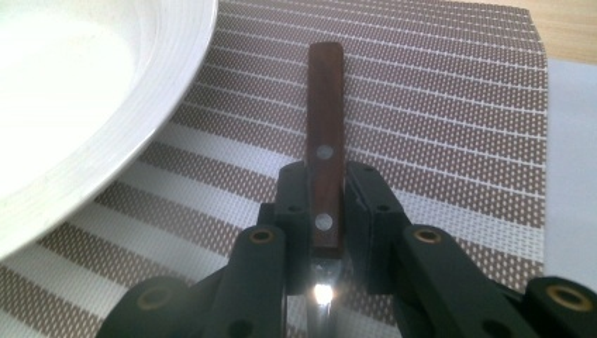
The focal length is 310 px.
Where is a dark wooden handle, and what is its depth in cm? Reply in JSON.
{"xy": [325, 52], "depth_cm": 11.6}
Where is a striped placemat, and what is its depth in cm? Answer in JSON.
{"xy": [447, 93], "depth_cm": 13.0}
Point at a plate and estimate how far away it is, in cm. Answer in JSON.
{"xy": [102, 57], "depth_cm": 15.4}
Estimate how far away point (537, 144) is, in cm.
11.3
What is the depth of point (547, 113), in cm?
11.9
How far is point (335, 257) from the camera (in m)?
0.084
